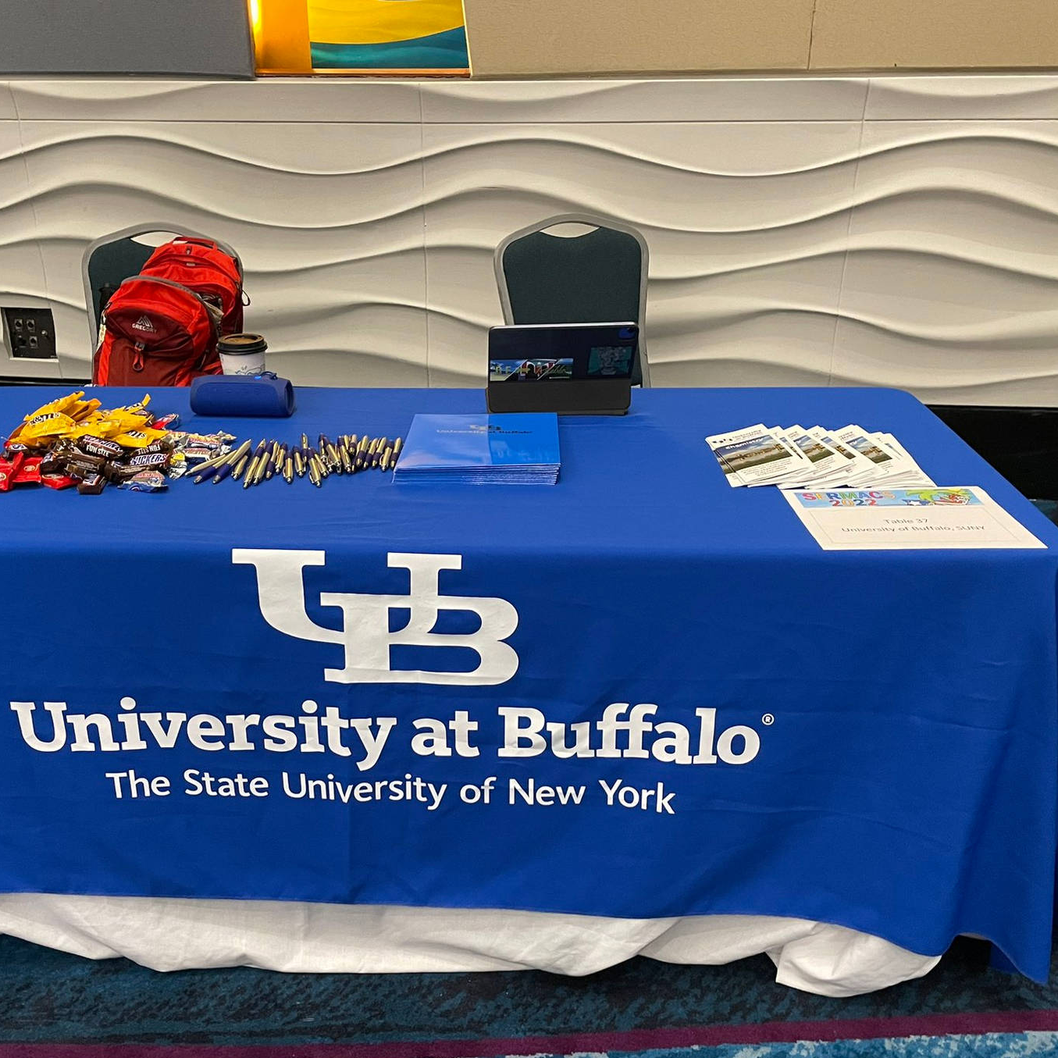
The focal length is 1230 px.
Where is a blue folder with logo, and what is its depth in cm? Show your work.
Pixel: (481, 449)
Edges: (402, 453), (557, 447)
Span in pixels = √((557 - 402)² + (453 - 447)²) = 155 px
True span ≈ 25.3 cm
Depth = focal length · true span / span in pixels = 1230 · 25.3 / 155 = 200.8 cm
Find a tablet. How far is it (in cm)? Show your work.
Pixel: (561, 368)
Edges: (486, 375), (635, 361)
Span in pixels = √((635 - 486)² + (375 - 361)²) = 150 px
True span ≈ 26.8 cm
Depth = focal length · true span / span in pixels = 1230 · 26.8 / 150 = 219.8 cm
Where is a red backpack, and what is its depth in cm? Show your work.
Pixel: (171, 317)
Edges: (109, 386), (228, 252)
Span in pixels = √((228 - 109)² + (386 - 252)²) = 179 px
True span ≈ 39.3 cm
Depth = focal length · true span / span in pixels = 1230 · 39.3 / 179 = 270.1 cm
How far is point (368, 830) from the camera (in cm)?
185.8
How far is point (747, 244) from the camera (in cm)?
365.3
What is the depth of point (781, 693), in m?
1.746
